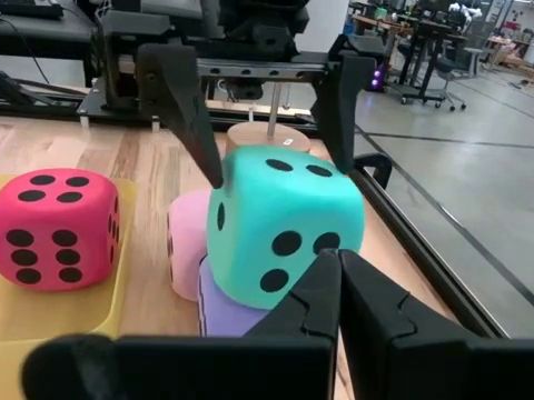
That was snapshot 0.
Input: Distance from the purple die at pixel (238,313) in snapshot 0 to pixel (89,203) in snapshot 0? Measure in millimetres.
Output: Just about 159 mm.
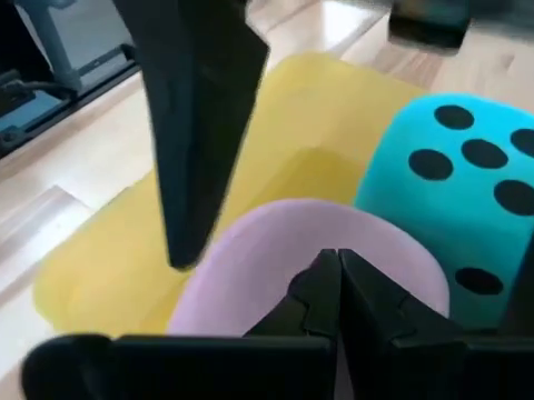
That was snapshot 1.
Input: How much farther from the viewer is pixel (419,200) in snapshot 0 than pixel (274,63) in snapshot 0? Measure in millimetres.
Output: Something like 2072 mm.
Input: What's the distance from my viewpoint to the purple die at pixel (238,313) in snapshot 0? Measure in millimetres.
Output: That's 228 mm.
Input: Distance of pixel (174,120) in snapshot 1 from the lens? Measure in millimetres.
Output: Somewhere near 87 mm.
